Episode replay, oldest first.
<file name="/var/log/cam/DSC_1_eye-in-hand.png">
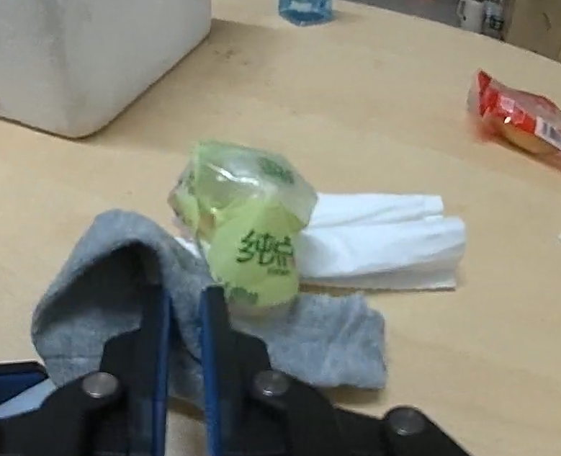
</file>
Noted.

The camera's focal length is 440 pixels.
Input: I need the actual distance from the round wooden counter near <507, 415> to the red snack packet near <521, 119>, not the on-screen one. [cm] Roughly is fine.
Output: roughly 17 cm
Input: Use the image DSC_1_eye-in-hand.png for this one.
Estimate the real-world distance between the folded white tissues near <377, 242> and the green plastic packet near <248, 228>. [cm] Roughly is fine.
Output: roughly 7 cm
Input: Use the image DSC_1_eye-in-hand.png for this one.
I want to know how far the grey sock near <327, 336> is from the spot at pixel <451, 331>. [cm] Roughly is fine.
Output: roughly 6 cm
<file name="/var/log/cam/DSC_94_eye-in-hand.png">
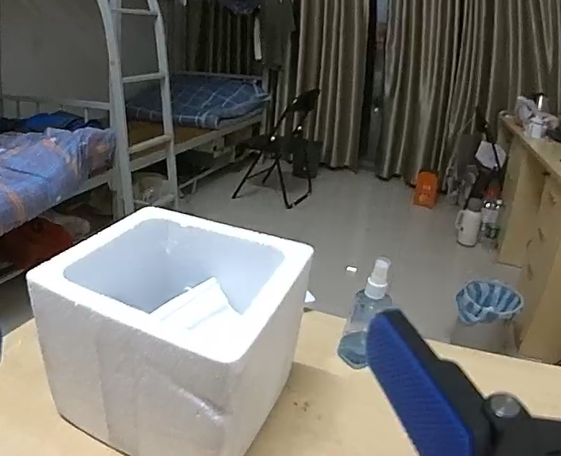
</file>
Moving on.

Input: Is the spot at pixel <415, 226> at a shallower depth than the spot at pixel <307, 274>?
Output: nope
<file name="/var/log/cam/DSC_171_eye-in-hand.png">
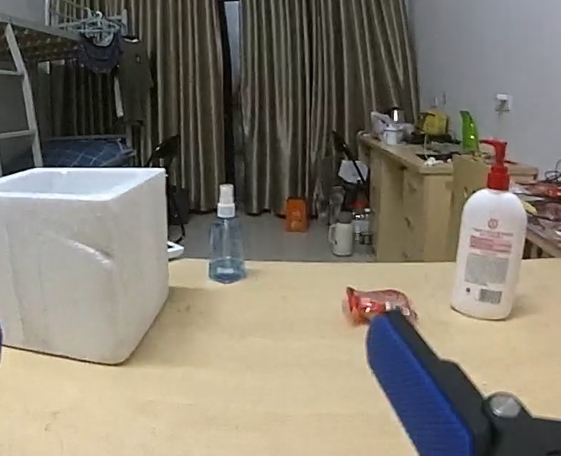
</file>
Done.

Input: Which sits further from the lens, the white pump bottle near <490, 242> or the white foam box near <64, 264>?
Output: the white pump bottle
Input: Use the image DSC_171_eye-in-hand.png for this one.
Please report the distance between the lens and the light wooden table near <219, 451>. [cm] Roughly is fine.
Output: roughly 28 cm
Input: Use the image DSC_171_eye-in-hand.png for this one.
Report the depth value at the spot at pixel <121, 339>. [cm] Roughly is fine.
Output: roughly 37 cm
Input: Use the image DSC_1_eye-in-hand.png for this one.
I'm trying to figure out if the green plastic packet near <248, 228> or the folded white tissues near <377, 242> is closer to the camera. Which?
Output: the green plastic packet
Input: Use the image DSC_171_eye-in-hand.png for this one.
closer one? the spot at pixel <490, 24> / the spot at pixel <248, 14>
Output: the spot at pixel <490, 24>
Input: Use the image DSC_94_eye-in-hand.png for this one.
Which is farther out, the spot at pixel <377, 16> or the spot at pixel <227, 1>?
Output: the spot at pixel <377, 16>
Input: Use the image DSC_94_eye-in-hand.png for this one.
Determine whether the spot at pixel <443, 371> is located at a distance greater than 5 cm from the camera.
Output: yep
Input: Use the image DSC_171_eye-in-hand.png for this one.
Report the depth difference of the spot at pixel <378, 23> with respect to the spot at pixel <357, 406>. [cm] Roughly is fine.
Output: roughly 310 cm
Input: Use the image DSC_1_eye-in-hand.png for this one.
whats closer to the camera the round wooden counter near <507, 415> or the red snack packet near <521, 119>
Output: the round wooden counter
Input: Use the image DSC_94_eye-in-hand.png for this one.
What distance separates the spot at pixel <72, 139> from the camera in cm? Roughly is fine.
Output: roughly 150 cm
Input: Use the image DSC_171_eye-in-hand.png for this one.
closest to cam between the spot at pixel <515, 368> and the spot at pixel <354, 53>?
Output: the spot at pixel <515, 368>
